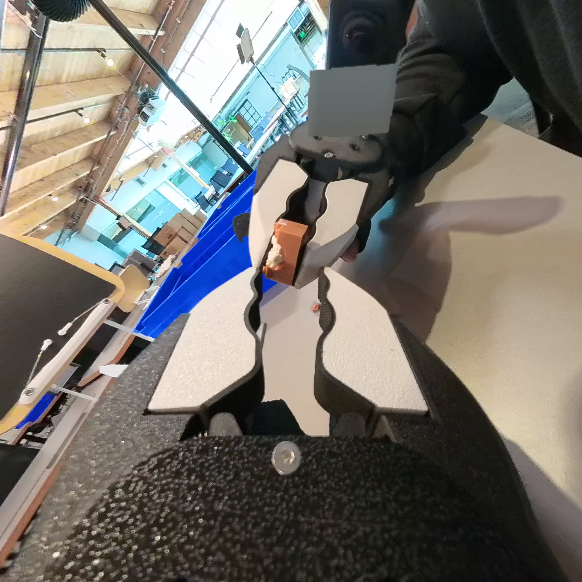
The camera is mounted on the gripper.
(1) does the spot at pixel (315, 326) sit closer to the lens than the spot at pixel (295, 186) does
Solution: no
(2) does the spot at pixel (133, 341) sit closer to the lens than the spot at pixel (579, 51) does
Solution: no
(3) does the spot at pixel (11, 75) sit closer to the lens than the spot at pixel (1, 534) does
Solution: no
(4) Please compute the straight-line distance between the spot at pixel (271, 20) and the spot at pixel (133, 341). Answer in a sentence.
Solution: distance from the spot at pixel (271, 20) to the spot at pixel (133, 341) is roughly 627.0 cm
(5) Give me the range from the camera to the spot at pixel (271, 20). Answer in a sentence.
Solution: The distance from the camera to the spot at pixel (271, 20) is 463.3 cm.
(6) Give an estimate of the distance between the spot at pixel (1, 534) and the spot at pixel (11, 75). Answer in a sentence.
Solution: distance from the spot at pixel (1, 534) to the spot at pixel (11, 75) is roughly 461.9 cm
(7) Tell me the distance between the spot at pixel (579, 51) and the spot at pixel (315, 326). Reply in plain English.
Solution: Straight-line distance, the spot at pixel (579, 51) to the spot at pixel (315, 326): 25.5 cm.
